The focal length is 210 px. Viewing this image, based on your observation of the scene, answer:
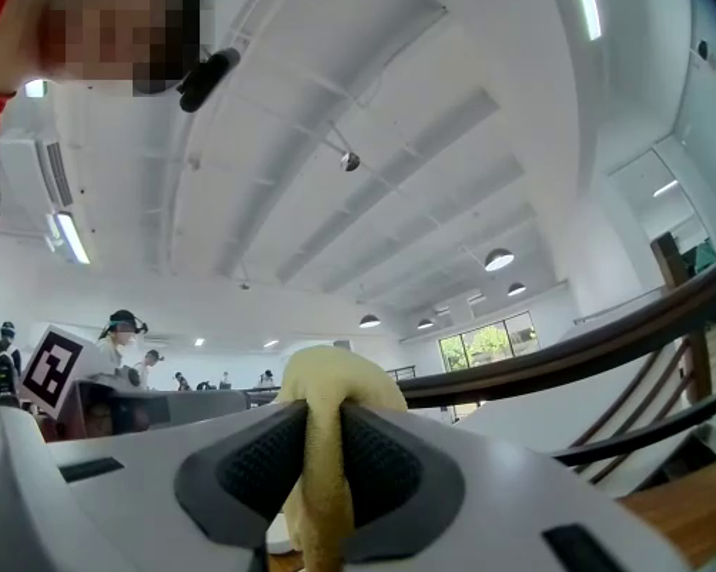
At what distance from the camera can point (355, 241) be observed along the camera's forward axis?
4164 millimetres

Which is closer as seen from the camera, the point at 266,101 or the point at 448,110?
the point at 266,101

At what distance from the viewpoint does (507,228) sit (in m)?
4.224

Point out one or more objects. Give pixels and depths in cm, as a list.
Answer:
- cloth (324, 478): 8.9 cm

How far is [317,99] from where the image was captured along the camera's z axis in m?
1.815

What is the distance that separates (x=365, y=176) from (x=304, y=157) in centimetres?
102.1

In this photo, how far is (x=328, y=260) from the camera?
176.31 inches

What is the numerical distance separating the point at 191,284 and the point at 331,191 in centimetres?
312.3

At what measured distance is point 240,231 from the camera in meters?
3.155

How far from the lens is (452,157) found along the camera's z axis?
2.819 metres

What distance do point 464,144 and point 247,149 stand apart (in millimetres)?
2856

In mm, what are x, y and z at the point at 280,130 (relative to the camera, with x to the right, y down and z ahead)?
(-818, -1767, 2010)

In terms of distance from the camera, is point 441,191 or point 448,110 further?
point 441,191

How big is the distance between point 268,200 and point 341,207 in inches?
47.08

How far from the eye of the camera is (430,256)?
4.782 meters

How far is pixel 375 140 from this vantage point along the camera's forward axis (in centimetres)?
247.0

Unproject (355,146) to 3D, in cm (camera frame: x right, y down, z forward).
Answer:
(1.5, -177.4, 247.1)
